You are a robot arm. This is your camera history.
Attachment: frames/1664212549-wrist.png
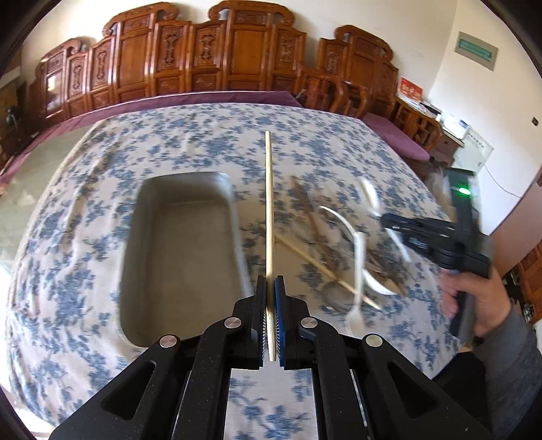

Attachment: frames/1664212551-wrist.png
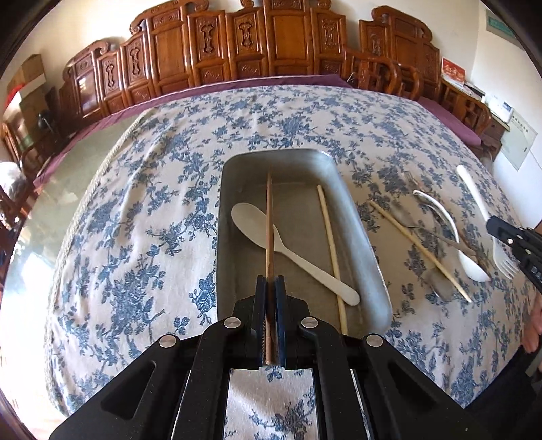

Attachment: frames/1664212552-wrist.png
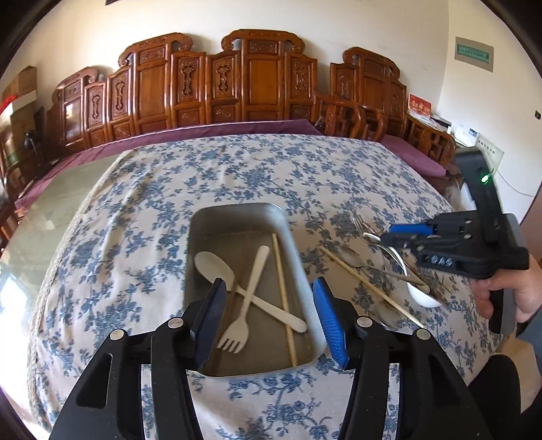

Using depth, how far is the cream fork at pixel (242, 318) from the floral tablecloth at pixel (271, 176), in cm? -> 32.0
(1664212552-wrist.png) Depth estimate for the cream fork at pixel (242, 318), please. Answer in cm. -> 21.6
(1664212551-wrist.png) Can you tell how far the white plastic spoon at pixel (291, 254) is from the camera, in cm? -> 20.5
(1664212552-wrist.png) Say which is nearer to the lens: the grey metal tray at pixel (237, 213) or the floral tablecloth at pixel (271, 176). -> grey metal tray
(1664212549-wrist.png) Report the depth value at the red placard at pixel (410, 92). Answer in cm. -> 116.2
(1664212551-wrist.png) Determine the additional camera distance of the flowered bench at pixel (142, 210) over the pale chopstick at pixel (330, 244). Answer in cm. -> 4.7
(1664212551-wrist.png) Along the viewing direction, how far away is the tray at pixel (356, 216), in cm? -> 17.3
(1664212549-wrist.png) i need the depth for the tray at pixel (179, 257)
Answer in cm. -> 23.6
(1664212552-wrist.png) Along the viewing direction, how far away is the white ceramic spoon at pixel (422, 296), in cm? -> 21.2
